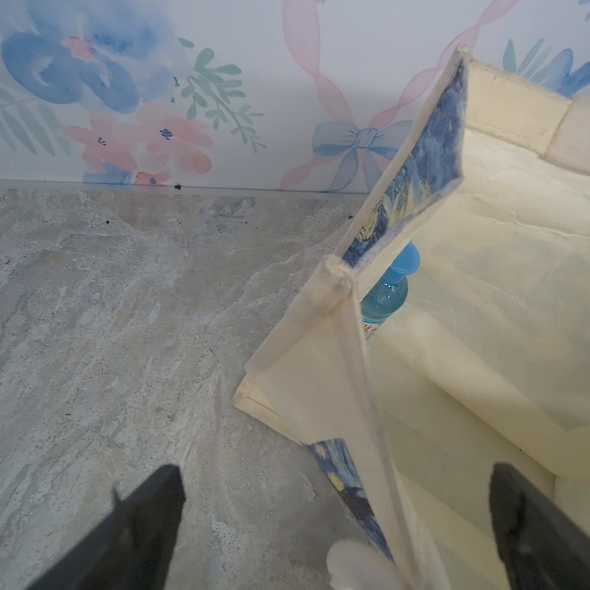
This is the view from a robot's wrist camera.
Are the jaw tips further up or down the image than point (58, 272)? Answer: In the image, the jaw tips appear further down.
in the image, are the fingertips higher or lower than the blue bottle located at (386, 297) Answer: The fingertips are lower in the image.
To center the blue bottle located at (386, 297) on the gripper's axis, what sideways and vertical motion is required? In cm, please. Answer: The sideways and vertical offset from the gripper's axis to the blue bottle located at (386, 297) is 3.8 centimeters to the right and 5.6 centimeters down.
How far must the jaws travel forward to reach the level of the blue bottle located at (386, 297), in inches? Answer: About 7.2 inches.
